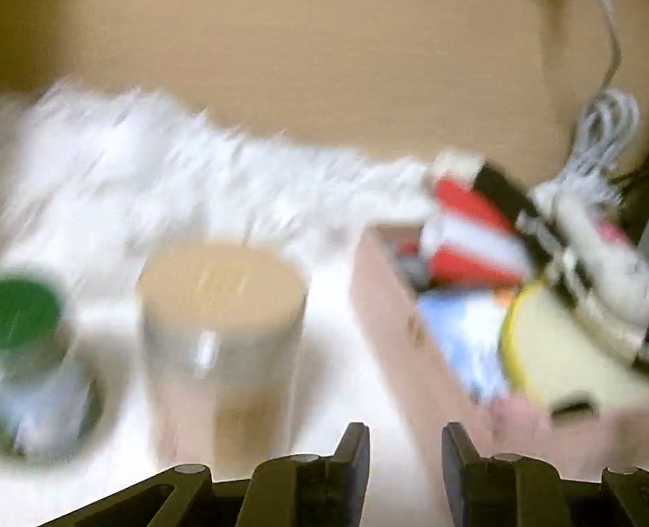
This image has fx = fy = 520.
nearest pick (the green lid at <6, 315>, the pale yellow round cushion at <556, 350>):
The green lid.
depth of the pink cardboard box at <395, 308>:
31 cm.
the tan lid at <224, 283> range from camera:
21 cm.
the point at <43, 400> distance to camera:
21 cm.
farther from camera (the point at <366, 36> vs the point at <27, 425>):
The point at <366, 36>.
